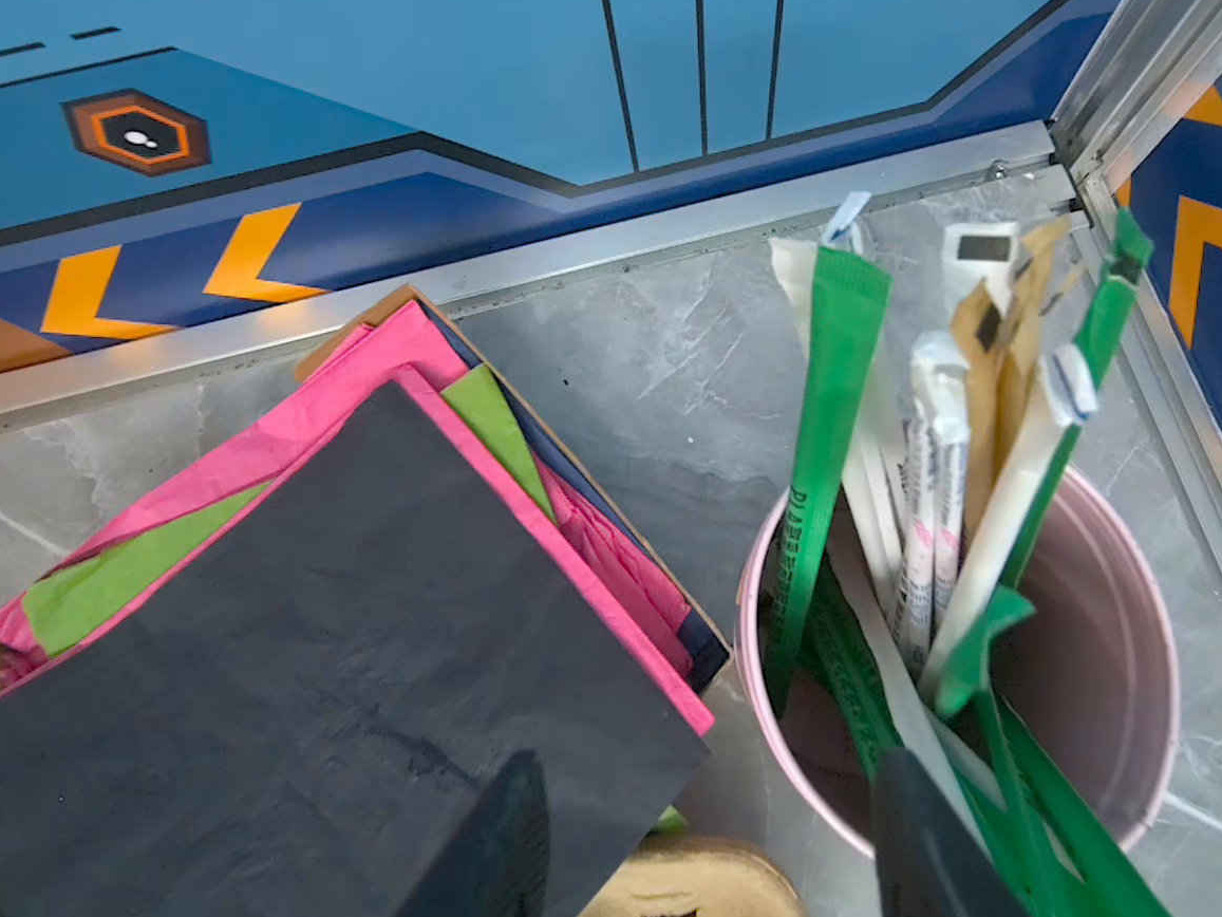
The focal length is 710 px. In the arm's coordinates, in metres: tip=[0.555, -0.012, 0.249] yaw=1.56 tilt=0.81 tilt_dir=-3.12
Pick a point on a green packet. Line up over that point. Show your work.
Green packet: at (850, 287)
Where the gripper would land: (718, 689)
Offset right in the picture ≈ 0.026 m
Offset up in the picture ≈ 0.072 m
Picture right, in the arm's axes = (cos(yaw), sin(yaw)) = (cos(1.56), sin(1.56)) = (0.011, 1.000)
Picture up, in the arm's axes = (-sin(yaw), cos(yaw)) = (-1.000, 0.011)
Move = offset right × picture right + offset up × picture up = 0.026 × (0.011, 1.000) + 0.072 × (-1.000, 0.011) = (-0.072, 0.027) m
Goal = tip + move = (0.555, -0.012) + (-0.072, 0.027) = (0.483, 0.015) m
Length of the move = √((-0.072)² + 0.027²) = 0.077 m
Lined up to begin with (within 0.02 m)? 0.077 ≥ 0.02, so no
